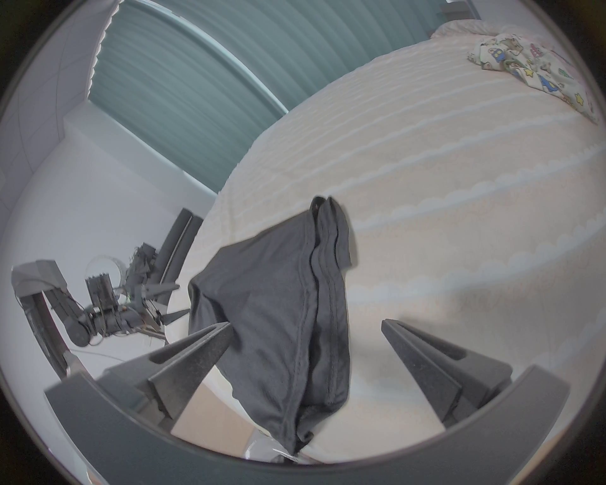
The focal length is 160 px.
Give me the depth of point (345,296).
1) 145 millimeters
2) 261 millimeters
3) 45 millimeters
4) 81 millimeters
1
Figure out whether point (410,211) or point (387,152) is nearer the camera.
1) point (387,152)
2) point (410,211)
2
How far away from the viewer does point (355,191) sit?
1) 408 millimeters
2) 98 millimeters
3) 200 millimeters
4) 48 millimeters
3
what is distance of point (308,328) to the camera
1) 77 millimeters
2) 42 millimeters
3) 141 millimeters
3
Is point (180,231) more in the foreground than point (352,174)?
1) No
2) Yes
1
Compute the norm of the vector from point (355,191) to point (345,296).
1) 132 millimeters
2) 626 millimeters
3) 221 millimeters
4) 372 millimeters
1
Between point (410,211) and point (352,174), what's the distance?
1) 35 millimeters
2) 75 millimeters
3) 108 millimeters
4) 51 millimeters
3
